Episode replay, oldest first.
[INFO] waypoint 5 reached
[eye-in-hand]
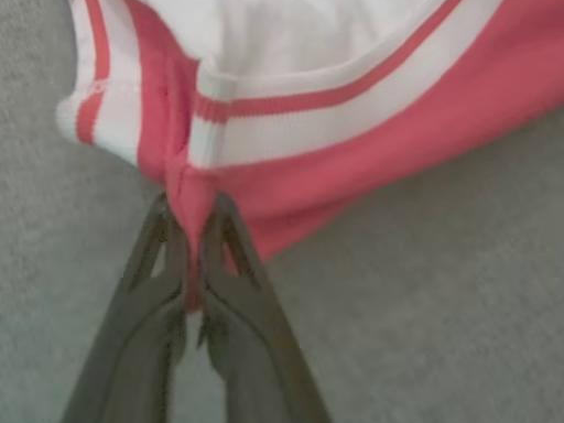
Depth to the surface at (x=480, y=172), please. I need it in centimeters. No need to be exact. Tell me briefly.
Estimated at 17 centimeters.
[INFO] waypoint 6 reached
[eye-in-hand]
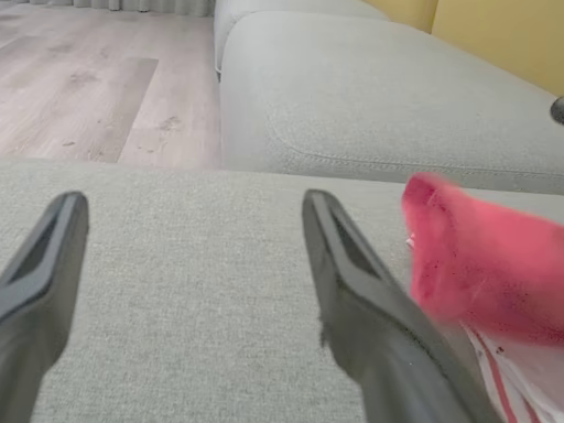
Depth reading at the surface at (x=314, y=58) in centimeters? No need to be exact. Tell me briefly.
99 centimeters.
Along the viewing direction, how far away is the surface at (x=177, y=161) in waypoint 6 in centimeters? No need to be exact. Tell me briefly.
Its depth is about 138 centimeters.
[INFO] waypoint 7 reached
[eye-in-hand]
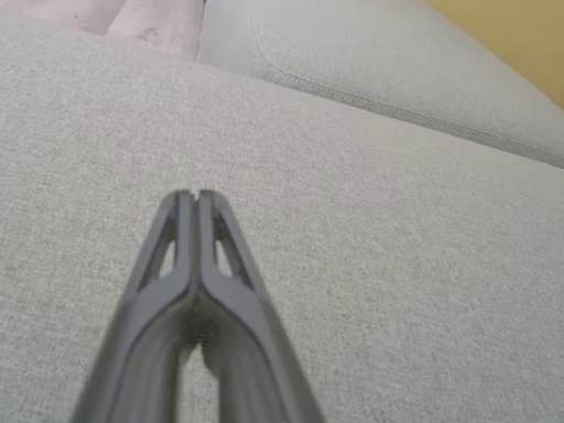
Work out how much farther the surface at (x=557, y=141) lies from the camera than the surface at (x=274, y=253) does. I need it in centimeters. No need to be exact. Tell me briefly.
About 50 centimeters.
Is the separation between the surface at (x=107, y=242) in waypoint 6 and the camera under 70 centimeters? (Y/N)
Y.
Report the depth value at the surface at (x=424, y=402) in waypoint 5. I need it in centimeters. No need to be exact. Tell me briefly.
It's 14 centimeters away.
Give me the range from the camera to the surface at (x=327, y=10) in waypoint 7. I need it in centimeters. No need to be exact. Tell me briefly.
It's roughly 88 centimeters from the lens.
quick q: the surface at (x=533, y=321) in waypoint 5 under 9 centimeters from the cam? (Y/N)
N.
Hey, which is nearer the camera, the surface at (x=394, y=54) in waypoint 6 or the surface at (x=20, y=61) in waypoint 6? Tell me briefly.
Going with the surface at (x=394, y=54) in waypoint 6.
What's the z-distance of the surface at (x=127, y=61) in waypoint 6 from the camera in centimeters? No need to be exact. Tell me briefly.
The depth is 222 centimeters.
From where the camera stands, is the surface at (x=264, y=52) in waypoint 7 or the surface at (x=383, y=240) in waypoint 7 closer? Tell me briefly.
Going with the surface at (x=383, y=240) in waypoint 7.
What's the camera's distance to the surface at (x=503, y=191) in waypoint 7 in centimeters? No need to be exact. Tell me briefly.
The camera is 43 centimeters from the surface at (x=503, y=191) in waypoint 7.
